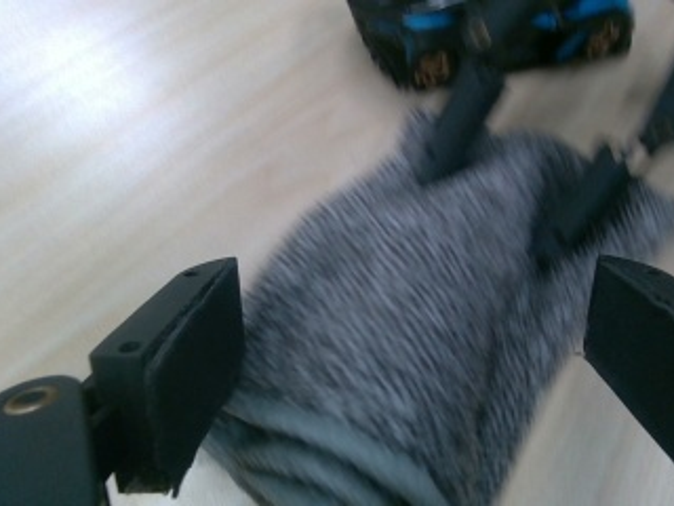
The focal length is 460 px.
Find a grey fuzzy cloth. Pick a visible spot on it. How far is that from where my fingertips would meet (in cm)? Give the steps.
Where the fingertips would meet: pixel (409, 283), depth ≈ 11.4 cm
Grey fuzzy cloth: pixel (415, 329), depth ≈ 9.7 cm
Ahead = object depth − fingertip depth = 9.7 − 11.4 = -1.7 cm
Right of the fingertips ≈ 0.0 cm
Down from the fingertips ≈ 0.9 cm
Distance = √(ahead² + right² + down²) = √((-1.7)² + 0.0² + 0.9²) = 1.9 cm
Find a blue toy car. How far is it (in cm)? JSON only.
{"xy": [580, 32], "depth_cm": 21.4}
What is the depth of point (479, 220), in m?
0.115
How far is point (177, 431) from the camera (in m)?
0.069
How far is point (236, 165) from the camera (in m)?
0.183
